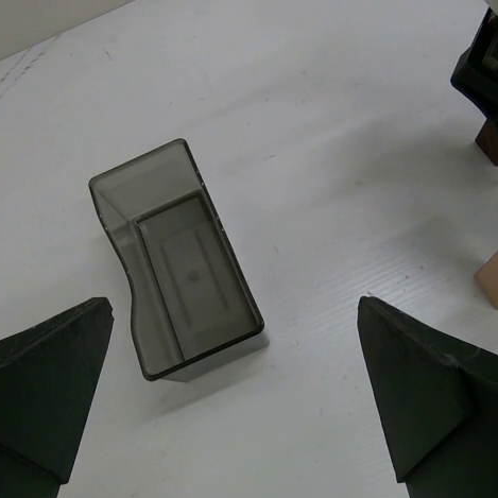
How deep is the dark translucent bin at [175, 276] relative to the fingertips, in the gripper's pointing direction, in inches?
4.8
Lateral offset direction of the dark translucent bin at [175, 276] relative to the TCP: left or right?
left
